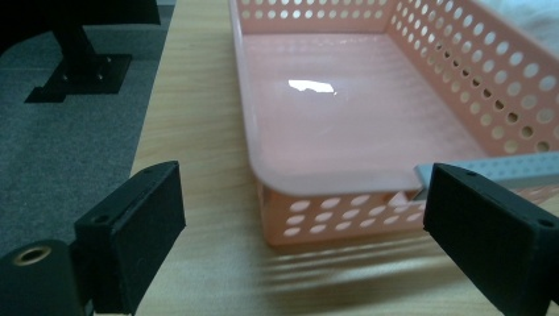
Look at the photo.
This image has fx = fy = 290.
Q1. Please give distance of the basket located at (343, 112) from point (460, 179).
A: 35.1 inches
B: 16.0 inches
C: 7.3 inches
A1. C

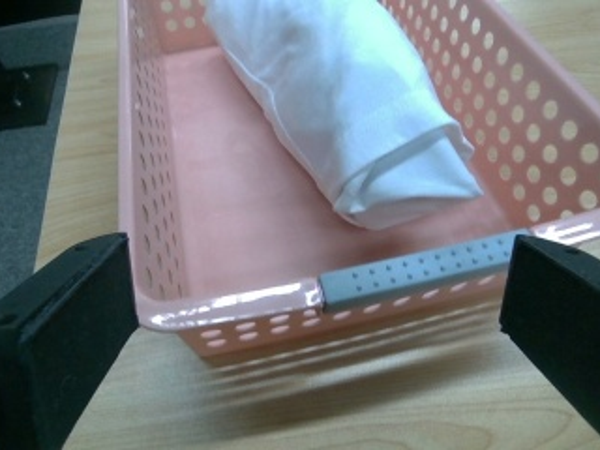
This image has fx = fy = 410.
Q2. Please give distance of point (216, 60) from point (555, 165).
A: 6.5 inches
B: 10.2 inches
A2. B

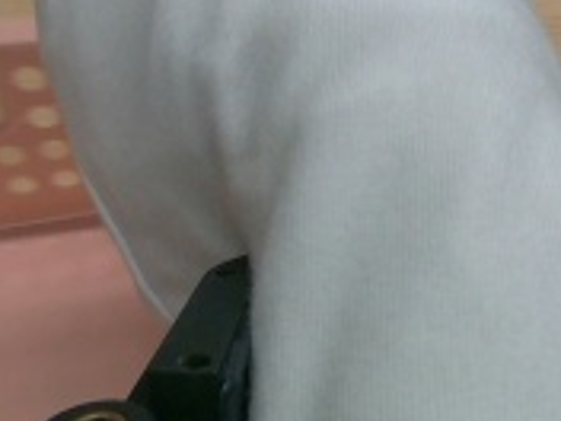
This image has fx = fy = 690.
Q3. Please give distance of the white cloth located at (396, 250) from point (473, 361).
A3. 0.5 inches

